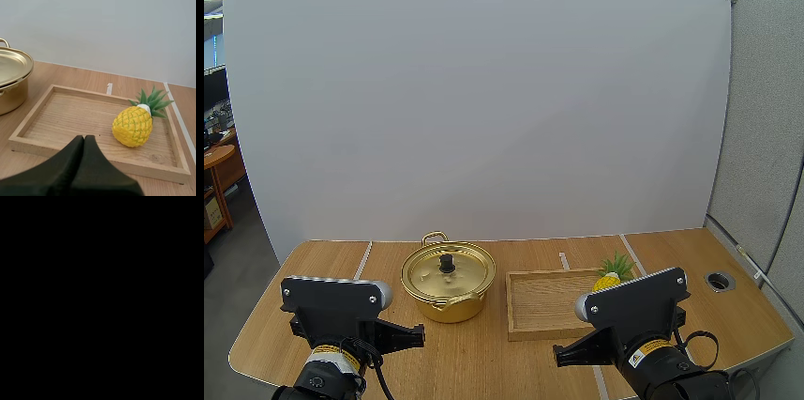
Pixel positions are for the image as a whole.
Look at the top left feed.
For the pineapple near (132,126) versus the surface at (37,122), closer to the camera is the pineapple near (132,126).
Between the surface at (172,178) and the surface at (132,72), the one closer to the camera is the surface at (172,178).
For the surface at (176,86) versus the surface at (7,50), closer to the camera is the surface at (7,50).
A string stretched from the pineapple near (132,126) to the surface at (132,72) would measure 27.9 centimetres.
